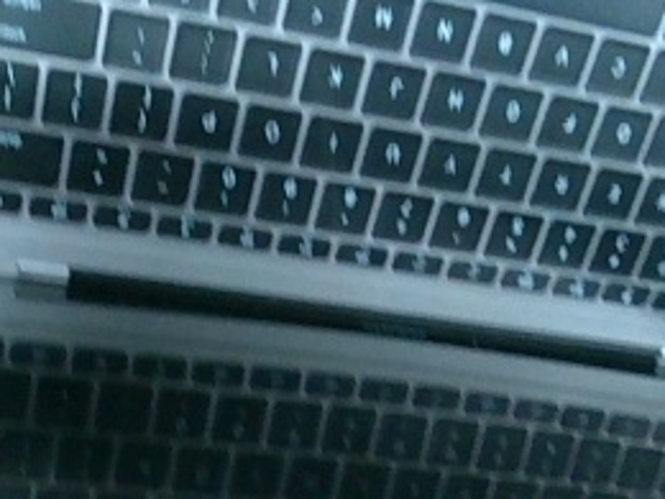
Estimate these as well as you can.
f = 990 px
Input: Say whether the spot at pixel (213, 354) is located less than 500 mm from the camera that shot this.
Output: yes
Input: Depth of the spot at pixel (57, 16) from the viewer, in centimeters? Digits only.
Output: 26.5
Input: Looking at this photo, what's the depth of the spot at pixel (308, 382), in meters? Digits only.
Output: 0.271
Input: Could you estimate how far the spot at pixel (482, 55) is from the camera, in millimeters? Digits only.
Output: 301
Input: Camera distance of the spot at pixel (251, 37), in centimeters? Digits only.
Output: 28.1
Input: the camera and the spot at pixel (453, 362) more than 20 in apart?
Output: no
